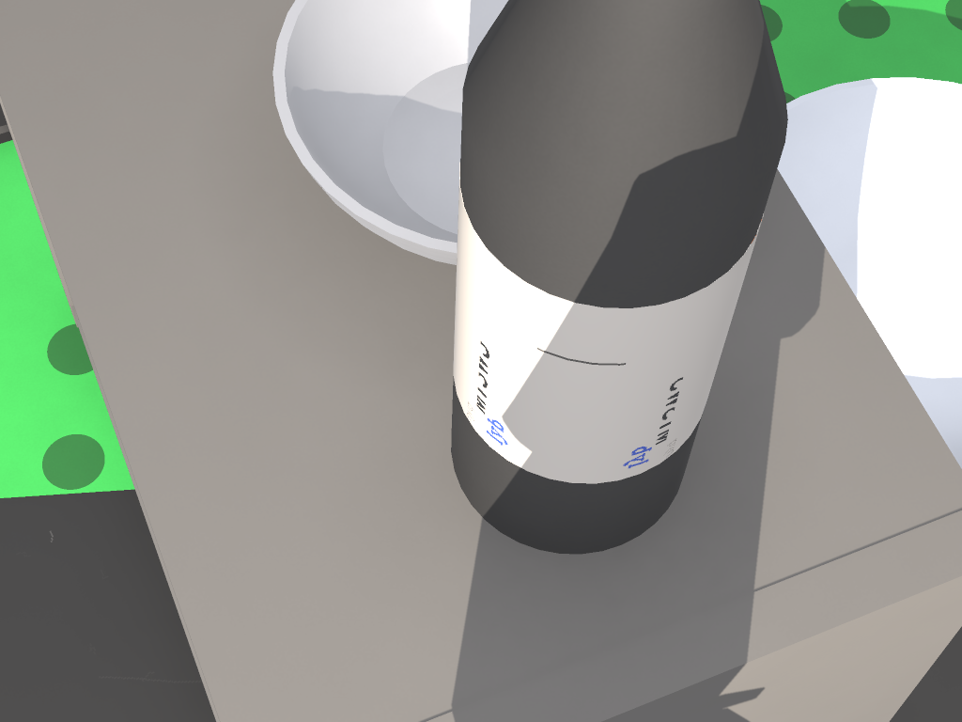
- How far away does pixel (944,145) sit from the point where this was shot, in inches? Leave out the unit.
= 27.2
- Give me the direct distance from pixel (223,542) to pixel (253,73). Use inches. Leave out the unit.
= 5.8
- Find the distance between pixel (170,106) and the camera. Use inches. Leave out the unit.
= 19.0
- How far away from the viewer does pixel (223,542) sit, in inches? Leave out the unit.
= 16.4
